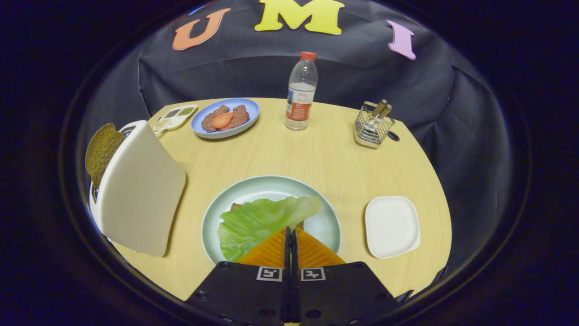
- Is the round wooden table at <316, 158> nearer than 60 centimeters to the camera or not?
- Yes
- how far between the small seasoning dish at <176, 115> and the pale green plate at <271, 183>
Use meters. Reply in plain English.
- The 3D distance between the small seasoning dish at <176, 115> and the pale green plate at <271, 183> comes to 0.492 meters.
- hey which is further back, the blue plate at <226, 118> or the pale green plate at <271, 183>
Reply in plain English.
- Checking the blue plate at <226, 118> against the pale green plate at <271, 183>, the farther from the camera turns out to be the blue plate.
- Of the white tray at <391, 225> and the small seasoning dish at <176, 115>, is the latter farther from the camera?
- Yes
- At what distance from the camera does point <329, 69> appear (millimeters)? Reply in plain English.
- The depth of point <329, 69> is 464 millimeters.
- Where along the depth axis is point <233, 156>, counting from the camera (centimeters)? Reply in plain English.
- The z-distance from the camera to point <233, 156> is 30.0 centimeters.
